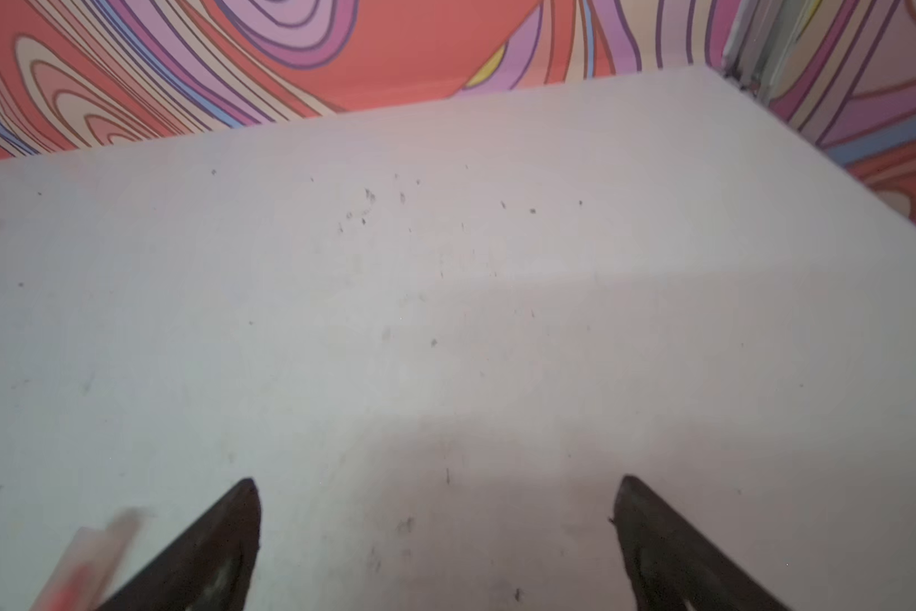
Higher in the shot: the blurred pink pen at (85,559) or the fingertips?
The fingertips are higher in the shot.

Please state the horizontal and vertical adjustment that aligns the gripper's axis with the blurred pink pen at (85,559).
Shift 0.131 metres left and 0.065 metres down.

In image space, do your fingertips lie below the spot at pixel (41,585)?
No.

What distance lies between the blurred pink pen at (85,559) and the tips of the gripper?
Distance is 0.148 metres.

